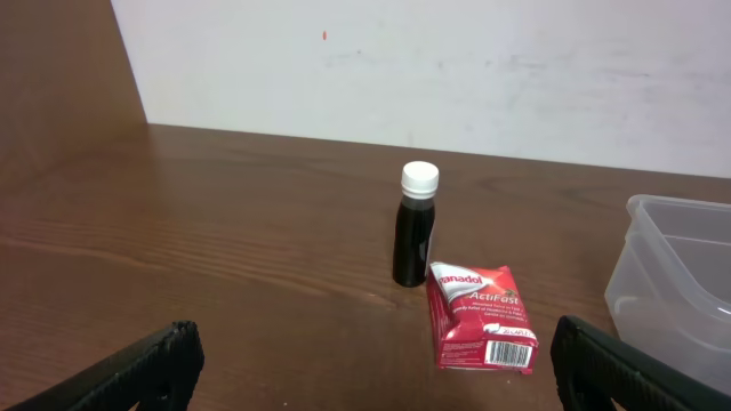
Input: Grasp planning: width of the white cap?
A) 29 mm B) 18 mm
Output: A)
